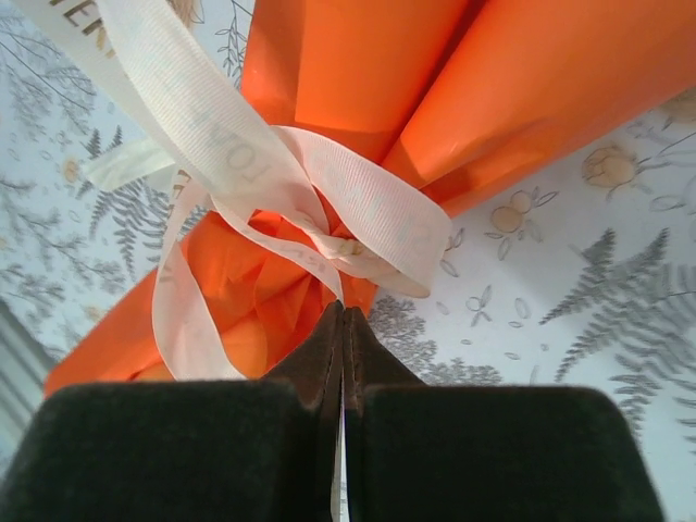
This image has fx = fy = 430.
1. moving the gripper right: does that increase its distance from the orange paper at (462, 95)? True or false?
False
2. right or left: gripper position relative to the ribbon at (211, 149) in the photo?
Right
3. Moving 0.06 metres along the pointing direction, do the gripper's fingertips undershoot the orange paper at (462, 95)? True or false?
False
